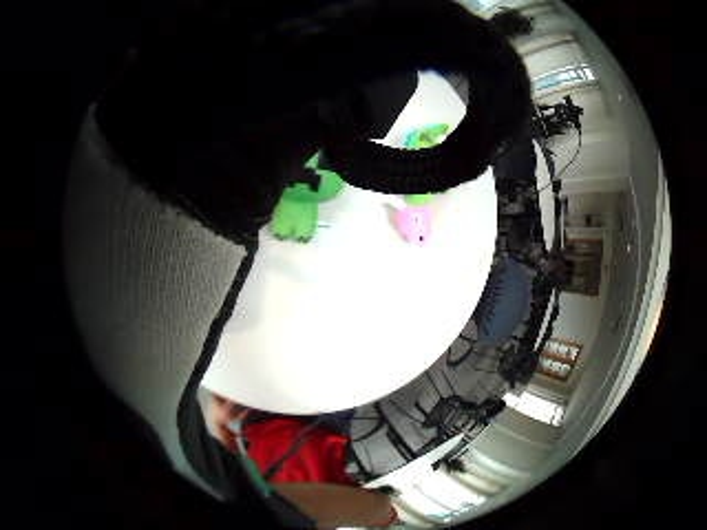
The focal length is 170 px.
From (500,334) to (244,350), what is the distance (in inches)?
48.29

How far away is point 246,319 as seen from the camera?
257mm

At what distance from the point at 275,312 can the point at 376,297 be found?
0.20 meters

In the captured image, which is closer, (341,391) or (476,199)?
(341,391)

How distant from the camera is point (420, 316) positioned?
1.202 ft

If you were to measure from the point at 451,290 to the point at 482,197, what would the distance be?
32.5 centimetres

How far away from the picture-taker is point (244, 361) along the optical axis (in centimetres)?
24.9

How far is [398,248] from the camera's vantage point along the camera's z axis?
1.122ft

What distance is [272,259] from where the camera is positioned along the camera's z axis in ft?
0.90

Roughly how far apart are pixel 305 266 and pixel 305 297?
0.185 ft

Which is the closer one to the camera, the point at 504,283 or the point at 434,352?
the point at 434,352

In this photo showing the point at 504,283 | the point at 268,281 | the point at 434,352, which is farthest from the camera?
the point at 504,283

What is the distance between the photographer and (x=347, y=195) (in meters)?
0.31

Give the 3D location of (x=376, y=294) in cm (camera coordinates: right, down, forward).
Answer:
(3.6, 7.9, 32.8)

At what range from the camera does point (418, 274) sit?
35.9 centimetres

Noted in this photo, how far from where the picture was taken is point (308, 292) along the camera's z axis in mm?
290

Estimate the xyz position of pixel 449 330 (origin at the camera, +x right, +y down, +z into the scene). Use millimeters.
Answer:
(256, 212, 410)

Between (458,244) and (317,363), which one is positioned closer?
(317,363)

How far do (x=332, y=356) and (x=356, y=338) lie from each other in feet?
0.20

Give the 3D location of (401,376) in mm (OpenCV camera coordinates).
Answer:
(107, 309, 357)

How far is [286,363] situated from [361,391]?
18.8cm

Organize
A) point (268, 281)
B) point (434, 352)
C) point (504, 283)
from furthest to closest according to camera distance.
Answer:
point (504, 283) > point (434, 352) > point (268, 281)

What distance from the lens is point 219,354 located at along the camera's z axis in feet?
0.77
